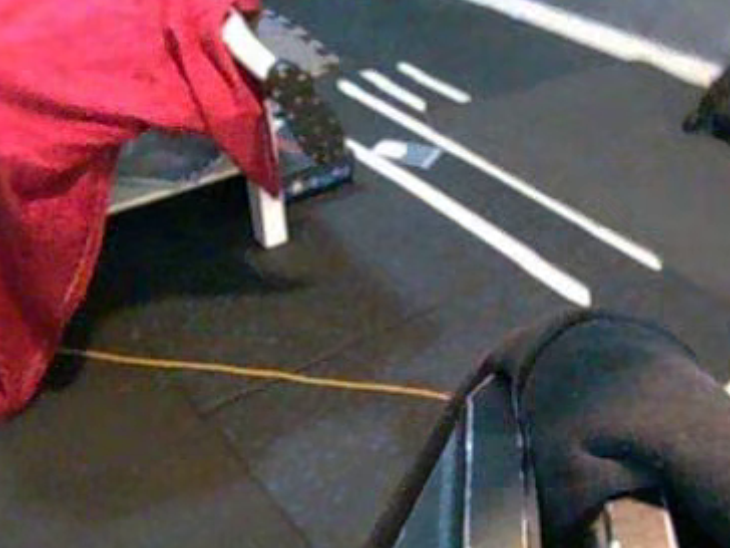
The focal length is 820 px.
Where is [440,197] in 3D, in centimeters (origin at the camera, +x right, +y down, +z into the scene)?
(16.9, -16.8, 180.8)

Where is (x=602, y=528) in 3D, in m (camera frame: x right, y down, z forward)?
(0.022, 0.023, 0.073)

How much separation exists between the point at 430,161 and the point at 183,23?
2.641 ft

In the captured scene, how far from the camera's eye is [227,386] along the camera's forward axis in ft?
4.33

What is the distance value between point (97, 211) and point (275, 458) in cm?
41.7

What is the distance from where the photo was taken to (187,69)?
121.7 centimetres

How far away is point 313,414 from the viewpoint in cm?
126.2

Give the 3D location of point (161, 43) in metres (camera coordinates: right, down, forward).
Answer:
(-0.290, -0.334, 1.247)

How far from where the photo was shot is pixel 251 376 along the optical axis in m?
1.33

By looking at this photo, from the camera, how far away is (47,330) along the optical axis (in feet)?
4.06

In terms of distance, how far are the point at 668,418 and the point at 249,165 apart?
1.22 m

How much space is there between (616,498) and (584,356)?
0.02 m

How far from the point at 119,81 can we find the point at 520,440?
117.9 centimetres

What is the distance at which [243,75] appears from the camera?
1251 mm

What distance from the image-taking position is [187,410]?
1.28m

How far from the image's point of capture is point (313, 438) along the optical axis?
122.2 cm

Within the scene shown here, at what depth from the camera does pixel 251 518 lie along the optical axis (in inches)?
43.33
